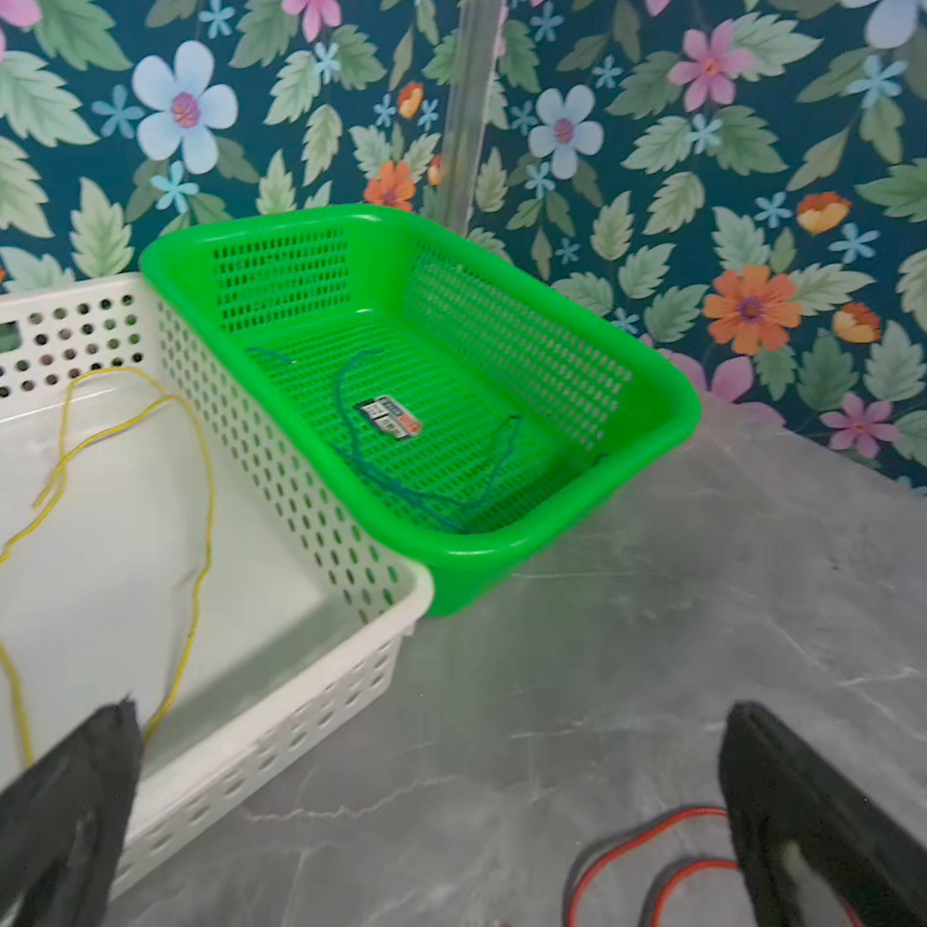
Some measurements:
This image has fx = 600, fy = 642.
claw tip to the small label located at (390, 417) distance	39 centimeters.
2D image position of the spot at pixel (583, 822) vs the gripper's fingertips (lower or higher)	Lower.
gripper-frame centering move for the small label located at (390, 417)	4 centimeters left and 15 centimeters down.
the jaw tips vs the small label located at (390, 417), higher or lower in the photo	Lower.
